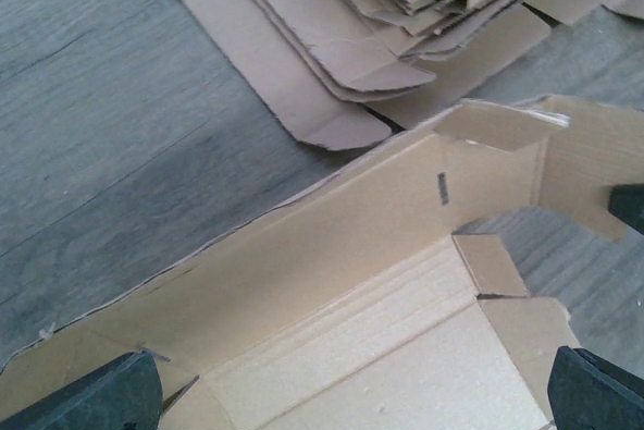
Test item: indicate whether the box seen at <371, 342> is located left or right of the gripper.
right
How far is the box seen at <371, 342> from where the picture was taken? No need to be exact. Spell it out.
twenty-eight centimetres
